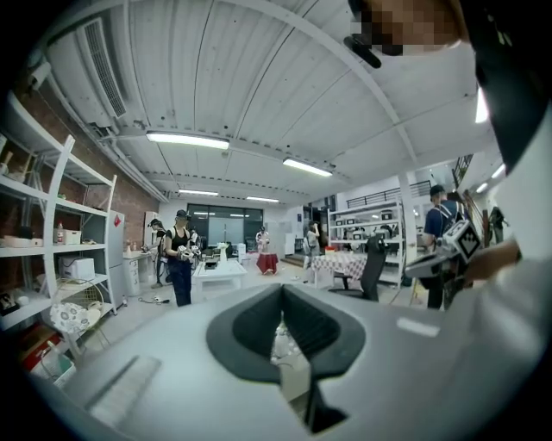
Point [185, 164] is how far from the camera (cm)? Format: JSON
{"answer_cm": 260.7}
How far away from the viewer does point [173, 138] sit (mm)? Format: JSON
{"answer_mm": 1295}
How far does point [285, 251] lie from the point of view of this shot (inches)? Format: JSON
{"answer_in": 204.1}
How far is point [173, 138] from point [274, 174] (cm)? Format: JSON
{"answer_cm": 250.0}
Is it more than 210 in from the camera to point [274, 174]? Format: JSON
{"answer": false}
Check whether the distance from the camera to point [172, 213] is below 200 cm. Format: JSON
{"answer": false}
